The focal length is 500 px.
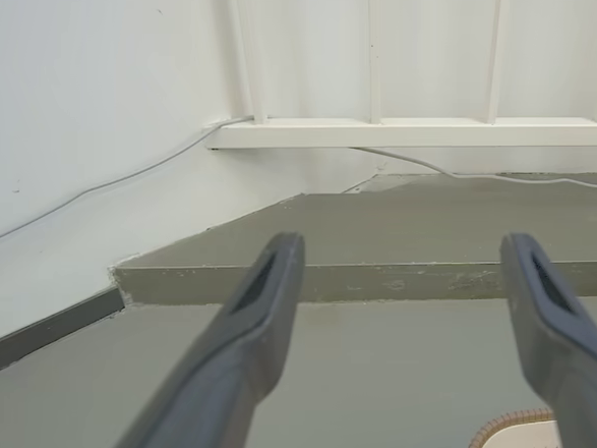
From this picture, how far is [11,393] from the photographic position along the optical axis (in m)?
0.76

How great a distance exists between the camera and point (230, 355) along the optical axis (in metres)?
0.08

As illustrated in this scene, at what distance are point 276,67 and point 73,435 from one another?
0.63 meters

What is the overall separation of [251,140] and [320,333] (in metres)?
0.34

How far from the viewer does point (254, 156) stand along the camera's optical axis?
36.62 inches

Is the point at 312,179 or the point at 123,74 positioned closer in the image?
the point at 123,74

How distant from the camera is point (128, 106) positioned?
76.1cm

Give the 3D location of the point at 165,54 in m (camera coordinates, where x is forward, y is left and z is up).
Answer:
(0.762, 0.191, 0.248)

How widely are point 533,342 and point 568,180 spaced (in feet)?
3.41

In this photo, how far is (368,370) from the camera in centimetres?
71.0

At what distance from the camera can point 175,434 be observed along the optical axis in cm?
7.0

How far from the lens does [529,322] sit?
8.3cm

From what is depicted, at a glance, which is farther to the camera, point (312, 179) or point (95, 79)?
point (312, 179)

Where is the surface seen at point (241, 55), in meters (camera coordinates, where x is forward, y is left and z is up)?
(0.803, 0.087, 0.265)

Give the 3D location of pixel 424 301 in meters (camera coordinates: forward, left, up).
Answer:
(0.815, -0.210, -0.130)

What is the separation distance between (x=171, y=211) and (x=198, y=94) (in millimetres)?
199

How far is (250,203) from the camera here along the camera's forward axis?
96.9 centimetres

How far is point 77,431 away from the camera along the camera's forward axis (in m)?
0.69

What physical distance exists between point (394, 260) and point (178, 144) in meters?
0.39

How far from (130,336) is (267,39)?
528mm
